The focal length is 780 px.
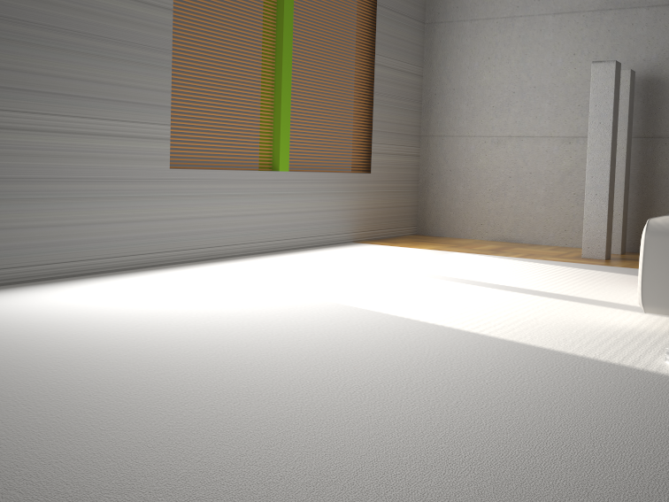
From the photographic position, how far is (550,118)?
7783 mm

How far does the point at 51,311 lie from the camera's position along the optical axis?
144 inches

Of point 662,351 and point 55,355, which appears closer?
point 55,355

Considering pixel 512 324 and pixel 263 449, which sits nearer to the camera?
pixel 263 449

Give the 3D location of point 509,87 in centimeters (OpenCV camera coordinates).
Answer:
(180, -168, 798)

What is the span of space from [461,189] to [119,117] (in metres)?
4.39

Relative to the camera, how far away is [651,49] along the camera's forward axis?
723cm

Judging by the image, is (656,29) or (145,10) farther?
(656,29)

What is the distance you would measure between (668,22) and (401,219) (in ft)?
10.5

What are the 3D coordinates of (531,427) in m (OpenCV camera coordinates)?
(0.56, 0.50, 2.23)

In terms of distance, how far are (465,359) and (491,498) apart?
1.28 meters

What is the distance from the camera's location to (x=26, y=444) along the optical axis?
1.96m

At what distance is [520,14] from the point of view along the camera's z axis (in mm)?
7862

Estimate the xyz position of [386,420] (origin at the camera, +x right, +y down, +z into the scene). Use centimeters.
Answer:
(15, 48, 224)

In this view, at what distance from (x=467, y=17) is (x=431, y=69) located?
2.18 ft

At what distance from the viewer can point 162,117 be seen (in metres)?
5.22

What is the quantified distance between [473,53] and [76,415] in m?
6.84

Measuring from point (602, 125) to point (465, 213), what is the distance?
2.05m

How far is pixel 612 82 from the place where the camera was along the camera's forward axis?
653cm

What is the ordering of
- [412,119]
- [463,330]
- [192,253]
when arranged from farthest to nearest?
[412,119] → [192,253] → [463,330]

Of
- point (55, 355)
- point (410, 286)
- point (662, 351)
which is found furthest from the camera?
point (410, 286)

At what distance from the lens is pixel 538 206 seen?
792 cm

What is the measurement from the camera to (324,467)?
189cm
